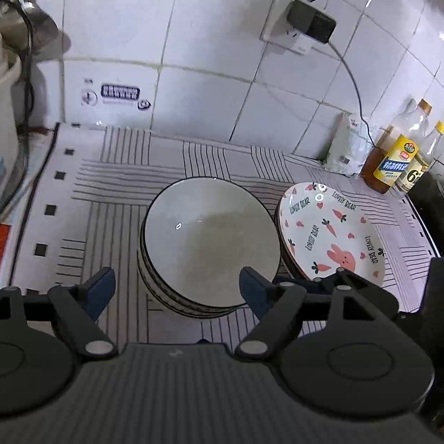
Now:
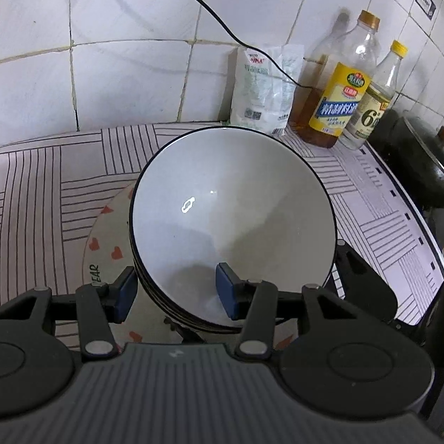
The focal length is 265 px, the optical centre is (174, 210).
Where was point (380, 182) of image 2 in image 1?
[413, 224]
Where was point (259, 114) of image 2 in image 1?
[347, 160]
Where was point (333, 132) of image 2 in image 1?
[388, 182]
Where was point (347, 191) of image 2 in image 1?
[392, 224]
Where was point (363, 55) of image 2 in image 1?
[417, 130]
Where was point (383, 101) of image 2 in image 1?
[424, 165]
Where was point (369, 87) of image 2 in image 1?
[416, 154]
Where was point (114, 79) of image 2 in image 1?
[268, 113]
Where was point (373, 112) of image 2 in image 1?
[416, 172]
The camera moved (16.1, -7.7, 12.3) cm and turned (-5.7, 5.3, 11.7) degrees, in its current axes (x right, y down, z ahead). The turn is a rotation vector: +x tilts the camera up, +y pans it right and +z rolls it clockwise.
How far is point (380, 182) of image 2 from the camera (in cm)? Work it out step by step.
Match in image 1: (413, 224)
Lens distortion: too large to triangulate
Depth by eye ≈ 39.5 cm
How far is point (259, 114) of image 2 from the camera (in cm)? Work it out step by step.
Match in image 1: (347, 160)
Lens distortion: too large to triangulate
Depth by eye ≈ 34.0 cm
